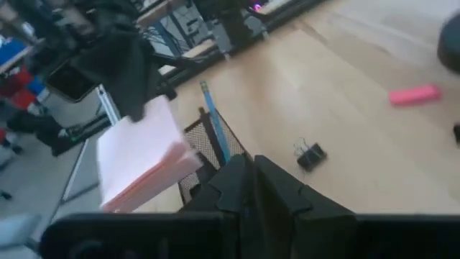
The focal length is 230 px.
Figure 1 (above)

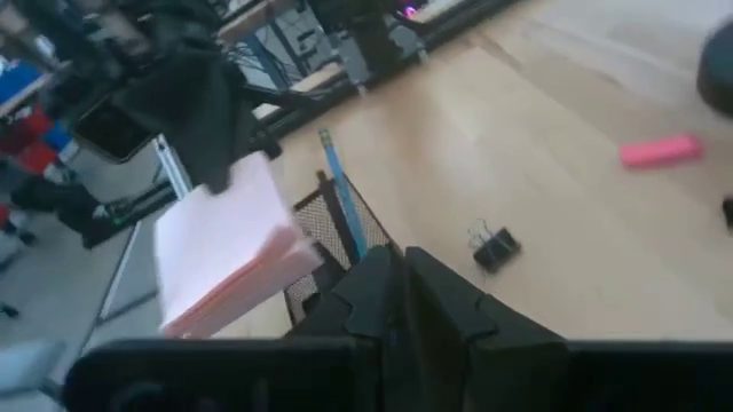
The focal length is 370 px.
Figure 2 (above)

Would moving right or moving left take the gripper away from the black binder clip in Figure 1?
left

